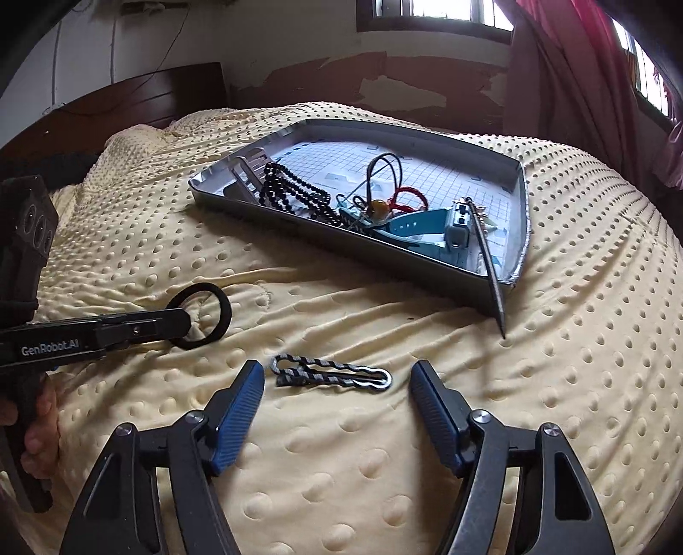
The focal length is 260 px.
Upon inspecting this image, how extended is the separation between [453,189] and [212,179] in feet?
0.974

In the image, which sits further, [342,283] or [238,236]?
[238,236]

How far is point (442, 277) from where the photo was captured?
5.75 inches

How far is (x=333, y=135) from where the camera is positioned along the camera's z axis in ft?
1.197

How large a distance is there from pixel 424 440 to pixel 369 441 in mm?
22

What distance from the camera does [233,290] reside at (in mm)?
171

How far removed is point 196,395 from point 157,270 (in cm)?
12.4

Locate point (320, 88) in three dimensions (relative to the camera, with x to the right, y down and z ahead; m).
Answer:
(-0.079, -0.990, 0.953)

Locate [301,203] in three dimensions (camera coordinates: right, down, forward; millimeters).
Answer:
(-36, -94, 250)

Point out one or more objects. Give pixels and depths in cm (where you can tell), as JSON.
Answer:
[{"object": "thin dark stick", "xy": [489, 273], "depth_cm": 12.9}, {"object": "braided black-and-grey hair clip", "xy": [331, 372], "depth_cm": 11.8}, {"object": "dark wooden headboard", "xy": [127, 102]}, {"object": "grey tray", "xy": [384, 252], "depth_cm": 16.0}, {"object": "teal watch", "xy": [427, 224], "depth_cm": 18.2}]

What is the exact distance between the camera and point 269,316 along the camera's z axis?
0.150 meters

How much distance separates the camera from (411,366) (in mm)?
117

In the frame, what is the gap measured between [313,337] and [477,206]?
0.202m

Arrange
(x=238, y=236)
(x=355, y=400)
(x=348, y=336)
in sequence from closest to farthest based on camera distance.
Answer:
(x=355, y=400), (x=348, y=336), (x=238, y=236)

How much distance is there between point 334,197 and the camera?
25.2 centimetres

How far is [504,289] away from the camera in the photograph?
0.430 ft

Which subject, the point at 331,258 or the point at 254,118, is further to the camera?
the point at 254,118

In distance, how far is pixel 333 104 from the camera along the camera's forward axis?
0.523 metres
